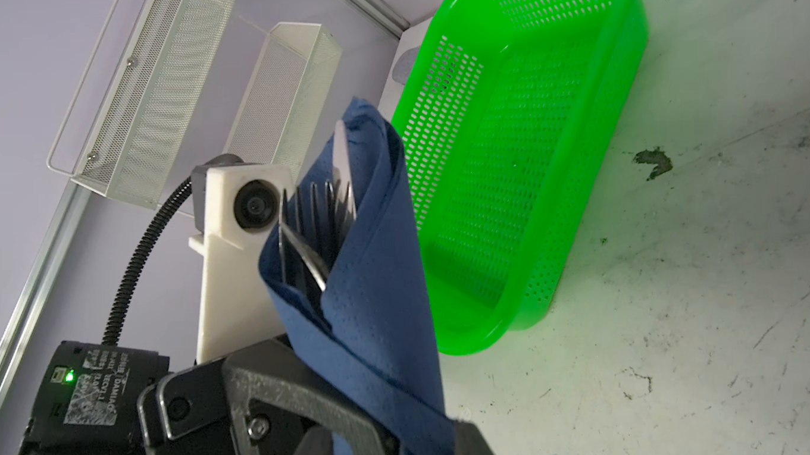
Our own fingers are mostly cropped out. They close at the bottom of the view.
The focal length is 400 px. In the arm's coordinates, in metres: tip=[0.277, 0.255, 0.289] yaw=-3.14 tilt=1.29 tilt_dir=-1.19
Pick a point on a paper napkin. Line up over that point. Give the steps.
Paper napkin: at (380, 303)
Spot straight below the gripper: (413, 448)
Error right in the image ~ 0.007 m (measured parallel to the ground, though from here the point appears left of the landing spot)
Error up in the image ~ 0.029 m
Image right, in the arm's axes = (cos(yaw), sin(yaw)) = (cos(-3.14), sin(-3.14)) = (-1.000, -0.002)
Image up, in the arm's axes = (-sin(yaw), cos(yaw)) = (0.002, -1.000)
Move = error right * image right + error up * image up = 0.007 * (-1.000, -0.002) + 0.029 * (0.002, -1.000) = (-0.007, -0.029) m
Goal = tip + move = (0.277, 0.255) + (-0.007, -0.029) = (0.270, 0.226) m
Length of the move = sqrt((-0.007)**2 + (-0.029)**2) = 0.030 m
Lined up already (within 0.02 m)? 0.030 >= 0.02, so no
